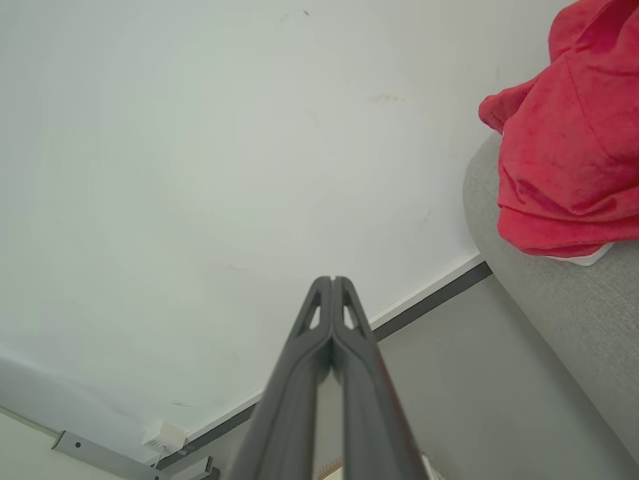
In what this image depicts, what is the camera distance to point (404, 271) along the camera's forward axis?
697mm

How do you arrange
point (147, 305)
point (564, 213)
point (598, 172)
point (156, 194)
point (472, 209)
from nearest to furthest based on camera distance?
point (598, 172), point (564, 213), point (472, 209), point (156, 194), point (147, 305)

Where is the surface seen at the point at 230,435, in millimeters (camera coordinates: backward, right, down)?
(-917, -267, 577)

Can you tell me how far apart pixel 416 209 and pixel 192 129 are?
420mm

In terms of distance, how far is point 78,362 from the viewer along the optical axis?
32.31 inches

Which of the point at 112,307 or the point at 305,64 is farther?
the point at 112,307

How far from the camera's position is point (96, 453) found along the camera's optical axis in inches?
30.35

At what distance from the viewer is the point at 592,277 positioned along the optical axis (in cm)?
21.8

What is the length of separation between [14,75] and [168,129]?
0.238 meters

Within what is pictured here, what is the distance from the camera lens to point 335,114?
54.7cm

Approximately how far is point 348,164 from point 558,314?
0.411 meters

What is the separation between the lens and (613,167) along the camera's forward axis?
0.178m

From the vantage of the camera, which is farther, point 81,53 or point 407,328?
point 407,328

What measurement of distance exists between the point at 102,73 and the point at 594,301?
26.68 inches

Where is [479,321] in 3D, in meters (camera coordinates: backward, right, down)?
(-0.634, 0.324, 0.165)

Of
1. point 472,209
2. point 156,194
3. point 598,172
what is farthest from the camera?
point 156,194

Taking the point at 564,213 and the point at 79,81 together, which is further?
the point at 79,81

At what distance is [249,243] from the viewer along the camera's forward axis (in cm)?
66.0

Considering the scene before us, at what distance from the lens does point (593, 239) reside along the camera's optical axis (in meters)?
0.205

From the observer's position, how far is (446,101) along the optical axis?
53.6cm

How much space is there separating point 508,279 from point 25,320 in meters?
1.002

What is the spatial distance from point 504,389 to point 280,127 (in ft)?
1.894

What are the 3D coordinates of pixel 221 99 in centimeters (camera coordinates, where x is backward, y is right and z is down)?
(-53.6, -15.6, -22.2)
